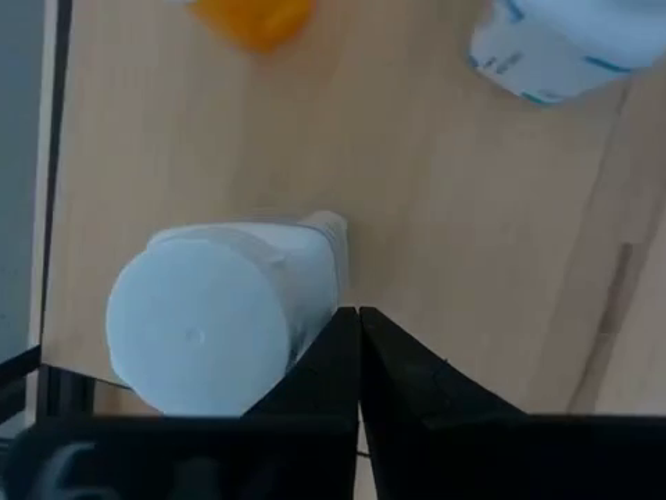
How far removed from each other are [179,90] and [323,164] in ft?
0.195

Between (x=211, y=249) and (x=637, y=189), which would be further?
(x=637, y=189)

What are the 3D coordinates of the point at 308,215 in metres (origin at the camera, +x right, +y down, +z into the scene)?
(-0.009, -0.012, 0.164)

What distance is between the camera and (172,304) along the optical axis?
81 mm

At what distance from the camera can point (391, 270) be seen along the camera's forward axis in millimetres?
165

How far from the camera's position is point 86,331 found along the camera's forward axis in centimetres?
18.3

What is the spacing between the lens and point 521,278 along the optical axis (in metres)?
0.160

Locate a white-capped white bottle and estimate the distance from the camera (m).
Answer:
(208, 322), 0.081 m

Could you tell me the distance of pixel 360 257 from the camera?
166 millimetres

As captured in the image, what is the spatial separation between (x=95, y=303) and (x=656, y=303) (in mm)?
240

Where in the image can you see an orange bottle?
(250, 21)

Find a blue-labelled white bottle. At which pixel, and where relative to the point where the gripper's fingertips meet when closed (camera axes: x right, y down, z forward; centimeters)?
(576, 50), offset (4.6, -6.4, -1.1)

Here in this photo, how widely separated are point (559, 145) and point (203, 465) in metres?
0.155

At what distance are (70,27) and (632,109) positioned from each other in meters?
0.227

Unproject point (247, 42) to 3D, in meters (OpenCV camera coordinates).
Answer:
(-0.029, -0.070, 0.151)

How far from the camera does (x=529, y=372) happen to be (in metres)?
0.165

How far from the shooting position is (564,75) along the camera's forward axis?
0.378ft

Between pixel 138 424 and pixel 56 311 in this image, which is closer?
pixel 138 424

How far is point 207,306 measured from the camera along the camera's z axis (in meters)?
0.081

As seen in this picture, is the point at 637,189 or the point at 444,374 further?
the point at 637,189
